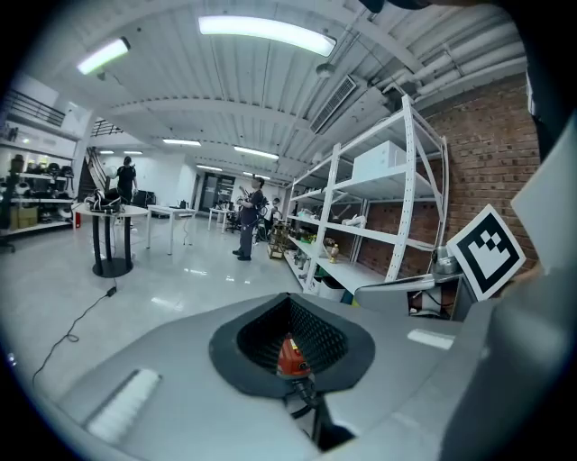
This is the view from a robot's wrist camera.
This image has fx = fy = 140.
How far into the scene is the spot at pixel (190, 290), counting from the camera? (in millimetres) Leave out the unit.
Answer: 1256
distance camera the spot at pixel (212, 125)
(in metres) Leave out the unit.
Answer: 2.645
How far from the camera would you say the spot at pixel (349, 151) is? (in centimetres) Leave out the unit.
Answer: 132.6
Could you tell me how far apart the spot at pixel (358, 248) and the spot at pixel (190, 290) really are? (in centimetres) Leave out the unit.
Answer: 210.2
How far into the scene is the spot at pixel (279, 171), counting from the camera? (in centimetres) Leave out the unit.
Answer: 530.5
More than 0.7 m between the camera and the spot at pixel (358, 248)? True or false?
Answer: True
